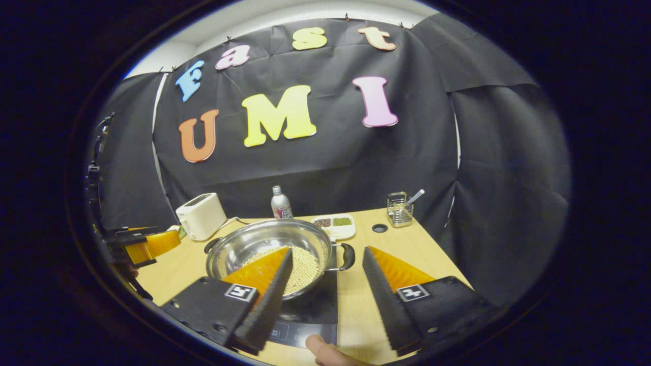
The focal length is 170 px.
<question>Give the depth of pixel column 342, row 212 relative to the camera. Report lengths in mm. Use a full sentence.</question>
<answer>Pixel column 342, row 212 appears at a camera distance of 819 millimetres.</answer>
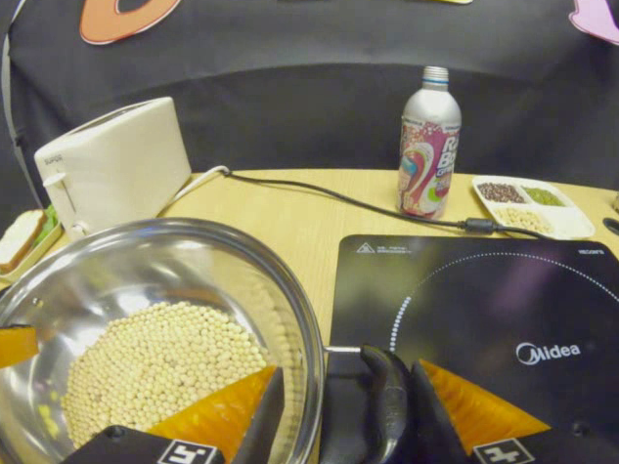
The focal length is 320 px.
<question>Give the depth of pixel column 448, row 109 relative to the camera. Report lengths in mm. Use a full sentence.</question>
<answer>Pixel column 448, row 109 appears at a camera distance of 287 millimetres.</answer>
